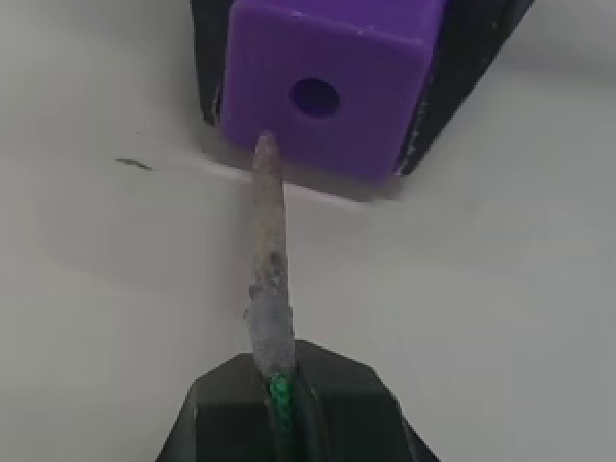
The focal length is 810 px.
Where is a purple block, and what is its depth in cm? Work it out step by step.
Pixel: (336, 11)
Edge pixels: (232, 12), (428, 59)
Apparent span = √((428 − 232)² + (59 − 12)²) = 202 px
Real span ≈ 2.8 cm
Distance = focal length × real span ÷ apparent span = 810 × 2.8 ÷ 202 = 11.2 cm
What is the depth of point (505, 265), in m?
0.131
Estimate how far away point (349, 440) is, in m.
0.072
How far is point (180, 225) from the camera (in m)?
0.131
